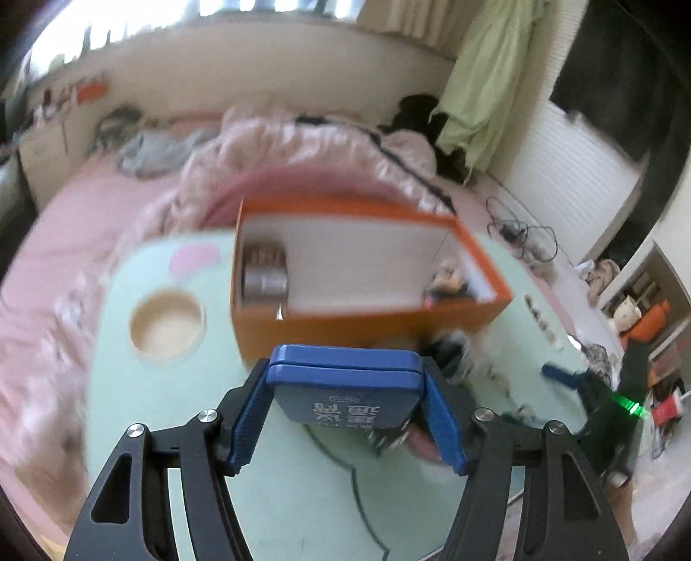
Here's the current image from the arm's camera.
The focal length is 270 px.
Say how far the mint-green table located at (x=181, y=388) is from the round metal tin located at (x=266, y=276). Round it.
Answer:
Straight line: 11 centimetres.
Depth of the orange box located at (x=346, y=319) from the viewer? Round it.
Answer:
It's roughly 16 centimetres from the lens.
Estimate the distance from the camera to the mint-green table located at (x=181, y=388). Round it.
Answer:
About 16 centimetres from the camera.
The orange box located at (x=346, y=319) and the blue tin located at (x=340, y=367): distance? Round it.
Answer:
7 centimetres
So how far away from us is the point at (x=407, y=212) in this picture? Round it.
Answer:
Roughly 26 centimetres.
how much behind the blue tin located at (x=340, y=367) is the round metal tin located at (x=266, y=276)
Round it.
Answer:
The round metal tin located at (x=266, y=276) is farther by 12 centimetres.
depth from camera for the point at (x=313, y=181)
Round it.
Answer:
About 32 centimetres from the camera.
